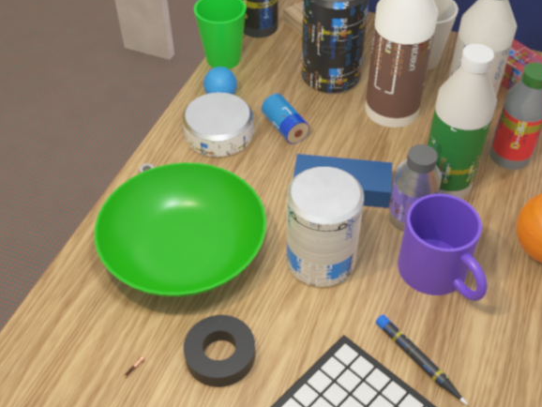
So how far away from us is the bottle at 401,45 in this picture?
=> Somewhere near 82.1 cm.
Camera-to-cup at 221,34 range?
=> Around 93.9 cm.
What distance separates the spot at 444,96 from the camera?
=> Roughly 74.9 cm from the viewpoint.
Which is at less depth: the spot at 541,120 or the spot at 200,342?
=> Should be the spot at 200,342.
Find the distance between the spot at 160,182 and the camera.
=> It's roughly 81.8 cm from the lens.
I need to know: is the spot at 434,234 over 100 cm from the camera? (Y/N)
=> N.
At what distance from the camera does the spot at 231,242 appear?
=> Depth: 79.1 cm.
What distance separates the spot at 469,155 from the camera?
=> 78.1 cm or so.
